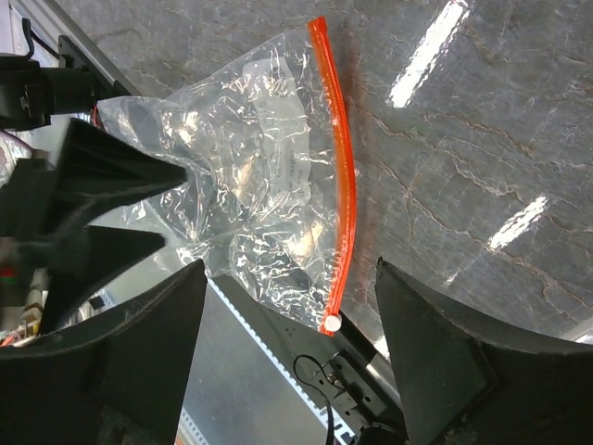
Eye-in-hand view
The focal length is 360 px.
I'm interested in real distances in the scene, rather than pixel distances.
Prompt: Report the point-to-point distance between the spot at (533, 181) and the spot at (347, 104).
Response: 14.0 centimeters

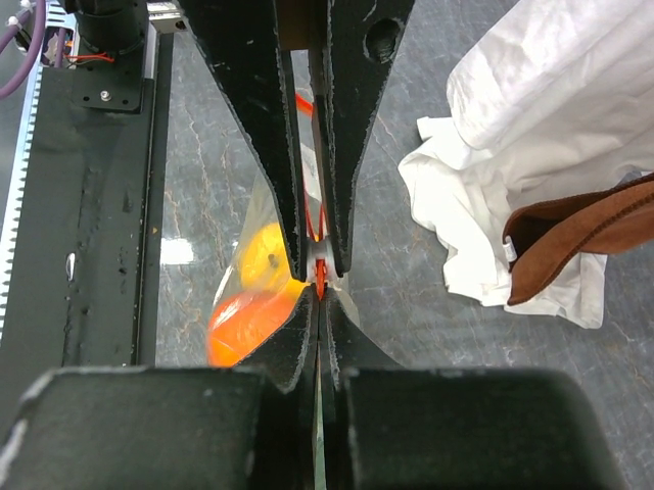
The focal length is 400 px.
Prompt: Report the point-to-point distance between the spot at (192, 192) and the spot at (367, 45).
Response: 39.4 centimeters

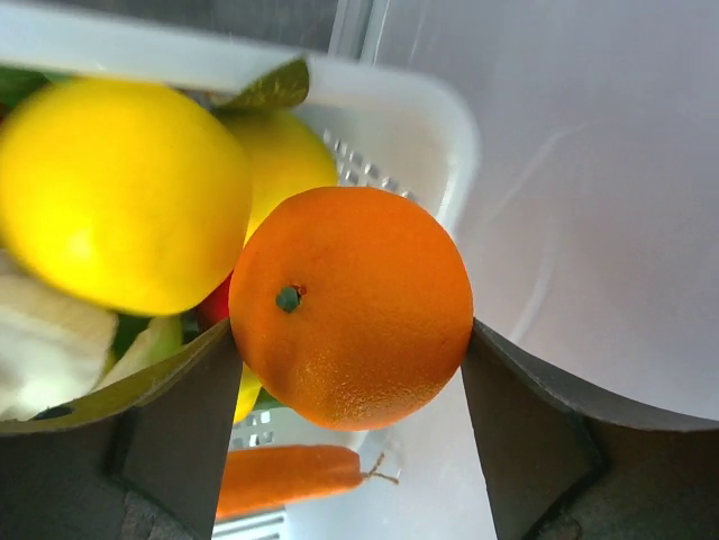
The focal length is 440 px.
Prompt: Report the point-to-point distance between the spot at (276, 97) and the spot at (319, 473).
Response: 18.4 centimeters

